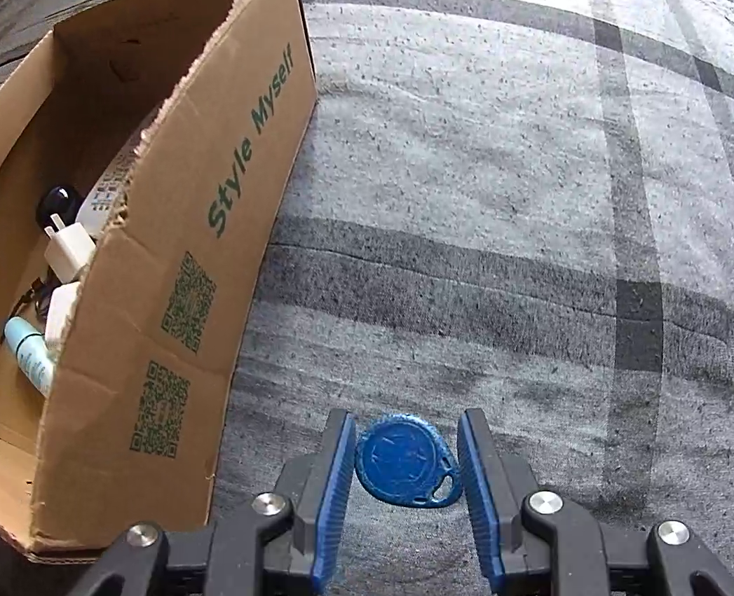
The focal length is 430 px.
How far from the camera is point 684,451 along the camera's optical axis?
0.17 m

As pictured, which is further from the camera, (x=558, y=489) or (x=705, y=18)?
(x=705, y=18)

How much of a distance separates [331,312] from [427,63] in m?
0.21

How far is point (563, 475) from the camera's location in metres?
0.18

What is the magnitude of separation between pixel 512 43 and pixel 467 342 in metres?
0.26

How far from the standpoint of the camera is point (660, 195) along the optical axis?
0.758 feet

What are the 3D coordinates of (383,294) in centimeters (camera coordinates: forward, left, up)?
(22.1, -0.9, 0.2)

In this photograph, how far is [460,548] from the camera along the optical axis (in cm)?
16.7

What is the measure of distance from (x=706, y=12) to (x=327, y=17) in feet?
1.61

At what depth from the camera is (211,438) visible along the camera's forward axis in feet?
0.61

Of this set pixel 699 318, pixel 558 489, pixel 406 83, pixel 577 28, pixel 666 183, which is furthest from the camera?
pixel 577 28

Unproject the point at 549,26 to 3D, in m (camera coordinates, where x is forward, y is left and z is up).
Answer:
(0.310, -0.158, 0.249)

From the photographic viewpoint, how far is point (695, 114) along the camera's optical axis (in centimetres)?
26.2

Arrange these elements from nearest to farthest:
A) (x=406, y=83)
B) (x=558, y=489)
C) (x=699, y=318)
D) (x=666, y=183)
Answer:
1. (x=558, y=489)
2. (x=699, y=318)
3. (x=666, y=183)
4. (x=406, y=83)

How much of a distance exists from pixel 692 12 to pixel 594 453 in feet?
1.81

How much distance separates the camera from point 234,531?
2.71 inches

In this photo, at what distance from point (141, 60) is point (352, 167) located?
0.20 metres

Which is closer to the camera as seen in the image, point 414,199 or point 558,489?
point 558,489

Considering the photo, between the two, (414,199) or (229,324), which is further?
(414,199)

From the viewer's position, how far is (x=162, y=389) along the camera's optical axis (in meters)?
0.14

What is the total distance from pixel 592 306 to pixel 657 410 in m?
0.07

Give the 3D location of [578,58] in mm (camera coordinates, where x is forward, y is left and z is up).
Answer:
(291, -172, 205)

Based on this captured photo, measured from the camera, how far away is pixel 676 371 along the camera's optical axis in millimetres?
185
